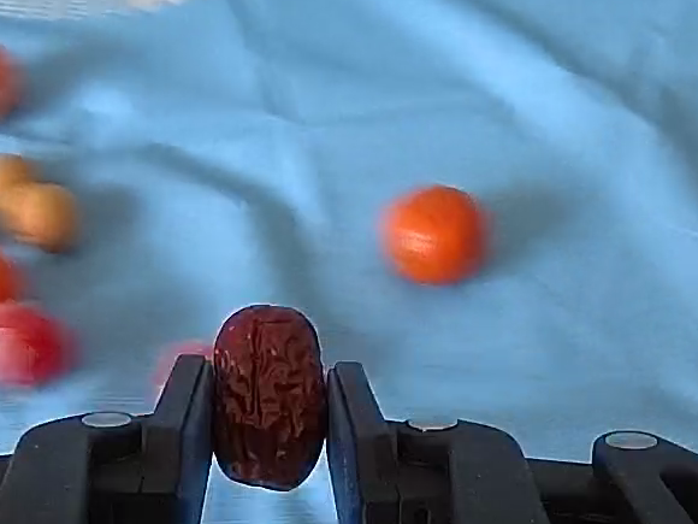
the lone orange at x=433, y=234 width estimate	39 millimetres
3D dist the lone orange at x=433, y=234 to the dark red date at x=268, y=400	201 millimetres
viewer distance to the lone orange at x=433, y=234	318 millimetres
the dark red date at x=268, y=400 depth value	126 millimetres
